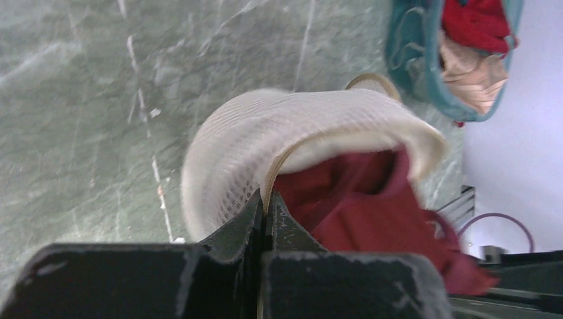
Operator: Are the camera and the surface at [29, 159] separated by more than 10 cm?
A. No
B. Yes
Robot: B. Yes
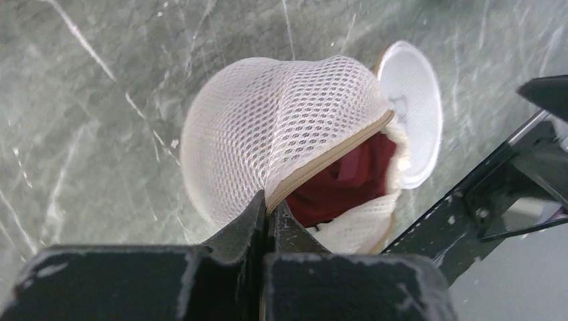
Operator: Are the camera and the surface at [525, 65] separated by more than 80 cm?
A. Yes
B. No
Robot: B. No
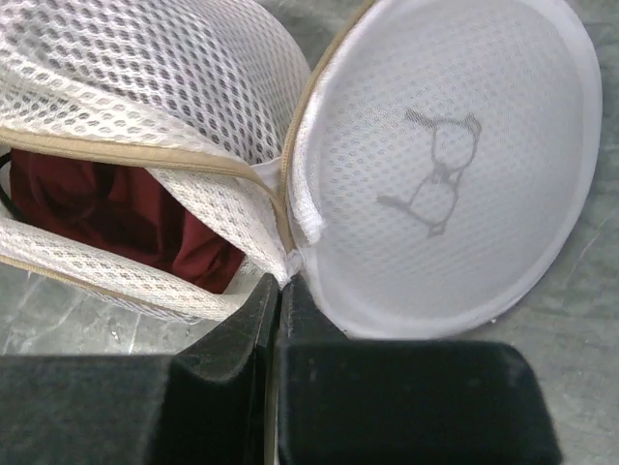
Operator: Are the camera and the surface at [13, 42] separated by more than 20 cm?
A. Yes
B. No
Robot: B. No
